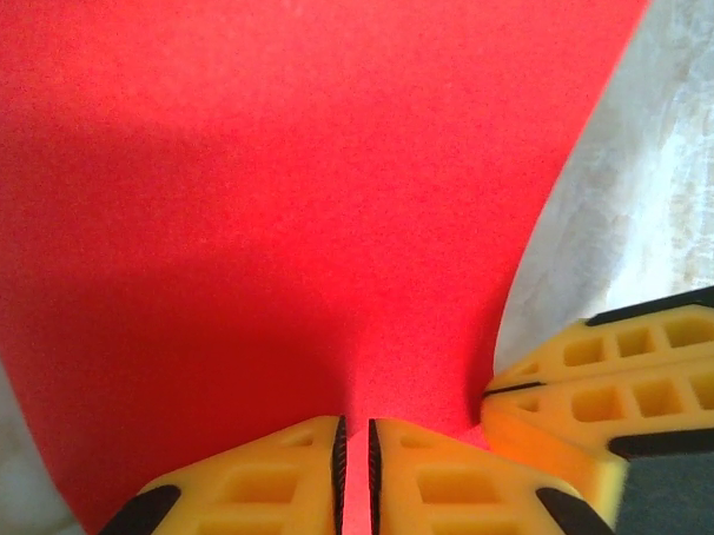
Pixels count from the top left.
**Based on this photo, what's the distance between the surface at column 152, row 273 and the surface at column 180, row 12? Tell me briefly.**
3.6 cm

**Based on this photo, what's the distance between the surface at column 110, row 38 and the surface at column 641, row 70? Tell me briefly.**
19.8 cm

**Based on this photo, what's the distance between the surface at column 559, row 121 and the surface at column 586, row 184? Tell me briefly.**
3.3 cm

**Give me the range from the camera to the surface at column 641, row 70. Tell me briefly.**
Somewhere near 18.3 cm.

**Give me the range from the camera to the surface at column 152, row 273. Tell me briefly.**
6.5 cm, roughly.

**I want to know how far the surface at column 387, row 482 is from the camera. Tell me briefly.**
About 6.6 cm.

